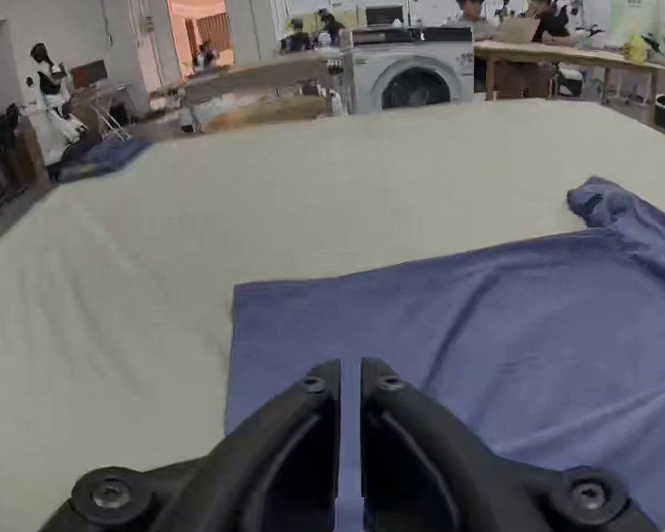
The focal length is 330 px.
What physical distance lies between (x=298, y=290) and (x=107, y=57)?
640.0cm

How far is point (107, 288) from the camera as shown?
38.9cm

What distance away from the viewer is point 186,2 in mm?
4189

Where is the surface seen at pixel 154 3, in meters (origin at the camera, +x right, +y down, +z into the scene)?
(-3.336, -4.584, 4.030)

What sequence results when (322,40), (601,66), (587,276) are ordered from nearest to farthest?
(587,276), (601,66), (322,40)

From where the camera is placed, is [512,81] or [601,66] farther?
[512,81]

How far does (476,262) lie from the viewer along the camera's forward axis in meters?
0.338

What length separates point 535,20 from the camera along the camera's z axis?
54.90 inches

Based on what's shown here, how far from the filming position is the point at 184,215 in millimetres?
529

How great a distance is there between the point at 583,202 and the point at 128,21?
642.0 cm

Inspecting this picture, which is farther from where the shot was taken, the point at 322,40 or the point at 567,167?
the point at 322,40

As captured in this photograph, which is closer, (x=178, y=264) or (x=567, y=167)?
(x=178, y=264)

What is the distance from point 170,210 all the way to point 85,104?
4371 mm

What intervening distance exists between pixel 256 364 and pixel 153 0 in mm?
6846

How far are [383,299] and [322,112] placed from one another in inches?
57.82

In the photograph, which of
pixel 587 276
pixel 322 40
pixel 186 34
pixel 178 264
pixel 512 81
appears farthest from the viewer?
pixel 186 34

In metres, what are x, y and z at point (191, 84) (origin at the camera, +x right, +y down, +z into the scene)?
(-0.664, -0.813, 1.261)

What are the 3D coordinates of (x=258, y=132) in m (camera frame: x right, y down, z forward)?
(-0.228, -0.398, 0.914)

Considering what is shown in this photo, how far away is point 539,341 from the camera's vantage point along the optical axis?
0.845 feet

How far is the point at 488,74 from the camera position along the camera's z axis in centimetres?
130.5

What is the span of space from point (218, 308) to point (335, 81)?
1.490m

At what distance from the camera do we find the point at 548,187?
18.66 inches

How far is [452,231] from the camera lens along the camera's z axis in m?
0.415
